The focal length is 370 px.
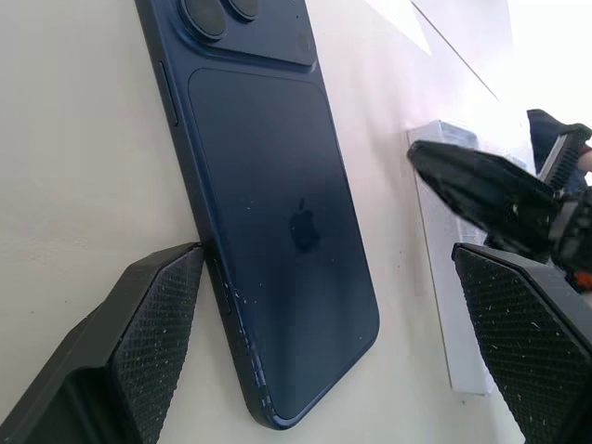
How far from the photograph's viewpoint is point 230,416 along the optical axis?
0.101 metres

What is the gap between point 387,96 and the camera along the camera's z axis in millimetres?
219

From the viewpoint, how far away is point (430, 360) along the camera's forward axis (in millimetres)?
216

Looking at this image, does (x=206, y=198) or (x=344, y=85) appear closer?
(x=206, y=198)

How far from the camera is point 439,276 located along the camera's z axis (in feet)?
0.762

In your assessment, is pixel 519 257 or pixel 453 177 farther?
pixel 453 177

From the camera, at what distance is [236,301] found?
0.098m

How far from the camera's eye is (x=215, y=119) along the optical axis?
102 millimetres

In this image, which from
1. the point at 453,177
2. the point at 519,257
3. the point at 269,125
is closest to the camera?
the point at 519,257

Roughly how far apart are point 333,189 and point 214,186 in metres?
0.061

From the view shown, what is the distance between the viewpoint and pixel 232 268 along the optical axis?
0.323ft

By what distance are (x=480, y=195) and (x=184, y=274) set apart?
150 mm

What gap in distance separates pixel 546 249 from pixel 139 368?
18.4cm

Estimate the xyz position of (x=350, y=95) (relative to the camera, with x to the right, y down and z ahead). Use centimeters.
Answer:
(2.8, -6.5, 18.7)

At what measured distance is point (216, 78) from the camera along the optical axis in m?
0.104

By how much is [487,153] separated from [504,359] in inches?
5.27

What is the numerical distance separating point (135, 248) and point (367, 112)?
0.150 meters

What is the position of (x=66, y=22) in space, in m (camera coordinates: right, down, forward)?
(-0.054, -0.047, 0.085)

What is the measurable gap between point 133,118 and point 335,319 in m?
0.093

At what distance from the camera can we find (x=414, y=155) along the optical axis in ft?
0.587

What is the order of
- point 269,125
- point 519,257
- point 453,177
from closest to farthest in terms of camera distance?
point 519,257, point 269,125, point 453,177

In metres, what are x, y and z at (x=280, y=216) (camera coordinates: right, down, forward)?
(-0.005, -0.002, 0.116)

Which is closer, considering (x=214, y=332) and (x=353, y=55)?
(x=214, y=332)
